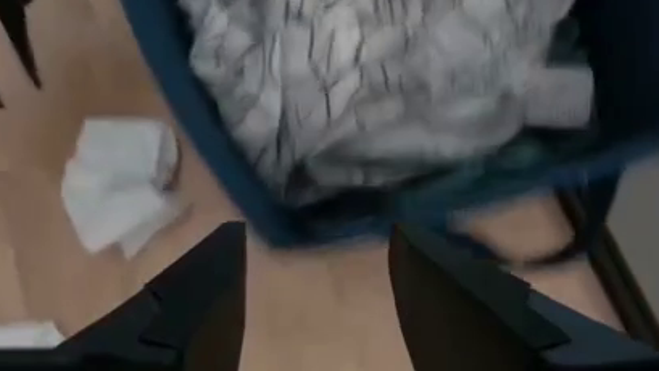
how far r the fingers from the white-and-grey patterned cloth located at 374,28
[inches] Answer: Roughly 8.2 inches.
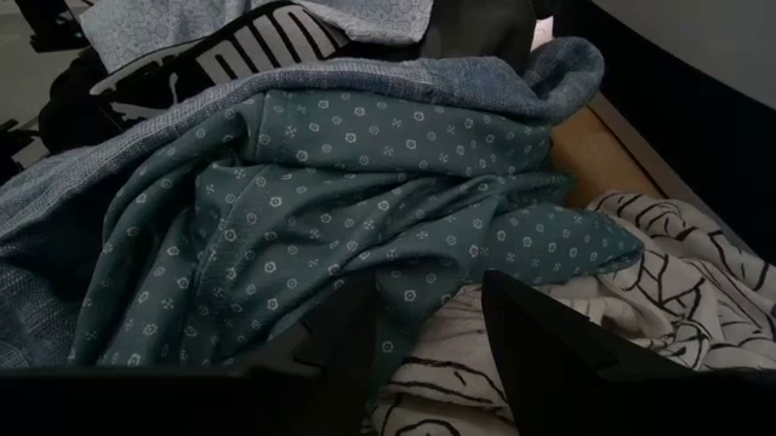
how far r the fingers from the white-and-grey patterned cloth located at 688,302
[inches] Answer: Roughly 5.2 inches.
